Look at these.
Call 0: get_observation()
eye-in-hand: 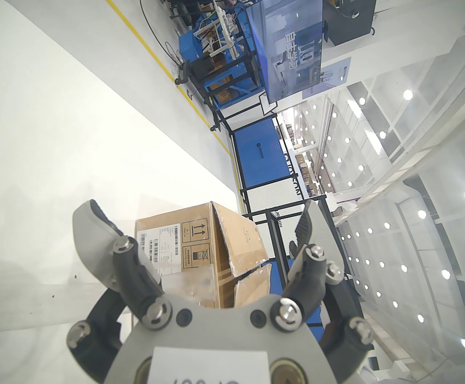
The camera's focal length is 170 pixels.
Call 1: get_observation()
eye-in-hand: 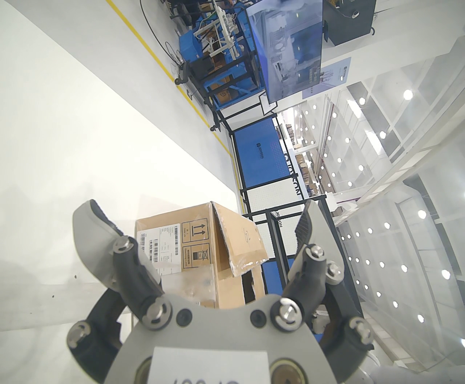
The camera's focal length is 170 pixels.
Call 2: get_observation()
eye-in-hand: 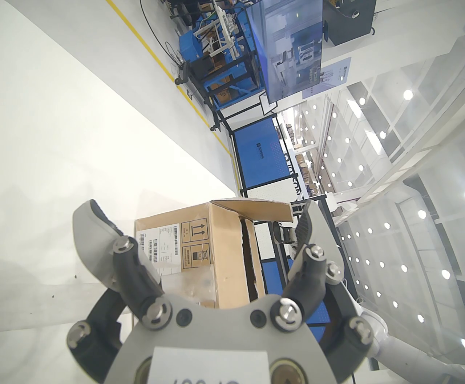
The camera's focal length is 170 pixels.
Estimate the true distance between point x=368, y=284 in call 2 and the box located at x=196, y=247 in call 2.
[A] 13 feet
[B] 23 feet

B

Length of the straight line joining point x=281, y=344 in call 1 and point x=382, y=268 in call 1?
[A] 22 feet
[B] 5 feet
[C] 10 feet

A

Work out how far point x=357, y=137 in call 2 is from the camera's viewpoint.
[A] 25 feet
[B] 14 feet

B

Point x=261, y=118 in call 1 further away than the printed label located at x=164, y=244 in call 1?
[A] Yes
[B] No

A

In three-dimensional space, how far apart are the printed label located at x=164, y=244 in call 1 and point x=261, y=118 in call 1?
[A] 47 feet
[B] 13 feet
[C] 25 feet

B

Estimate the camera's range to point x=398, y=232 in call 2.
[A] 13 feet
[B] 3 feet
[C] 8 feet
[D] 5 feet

A

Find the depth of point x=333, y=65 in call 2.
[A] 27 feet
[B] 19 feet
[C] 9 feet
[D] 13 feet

C

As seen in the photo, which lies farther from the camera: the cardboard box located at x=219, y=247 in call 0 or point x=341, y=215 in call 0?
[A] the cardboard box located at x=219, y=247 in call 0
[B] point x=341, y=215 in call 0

B

